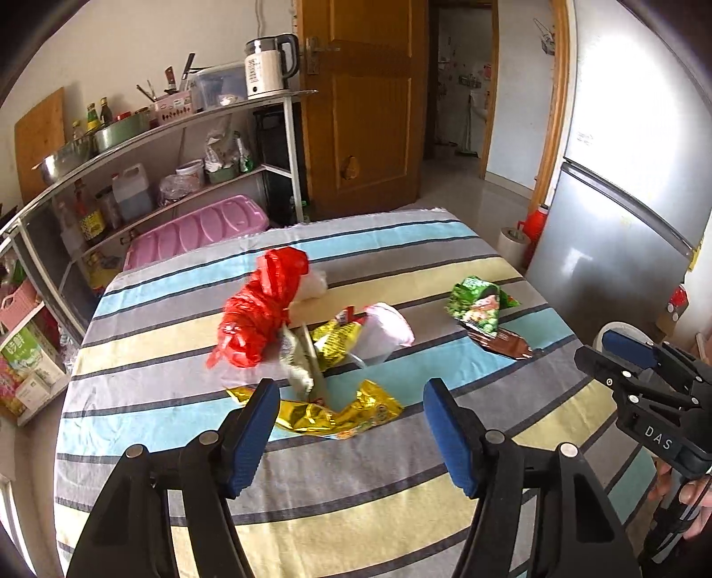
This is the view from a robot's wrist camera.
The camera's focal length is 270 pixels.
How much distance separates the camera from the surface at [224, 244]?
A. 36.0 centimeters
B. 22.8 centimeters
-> A
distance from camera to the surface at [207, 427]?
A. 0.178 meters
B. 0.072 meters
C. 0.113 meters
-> A
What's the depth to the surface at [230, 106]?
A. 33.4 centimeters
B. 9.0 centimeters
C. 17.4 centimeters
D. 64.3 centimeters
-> D
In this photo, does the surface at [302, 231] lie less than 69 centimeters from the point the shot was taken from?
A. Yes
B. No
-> A
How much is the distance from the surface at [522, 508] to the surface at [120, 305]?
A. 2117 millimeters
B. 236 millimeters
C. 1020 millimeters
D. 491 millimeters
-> D
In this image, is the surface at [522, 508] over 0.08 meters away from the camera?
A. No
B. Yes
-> B
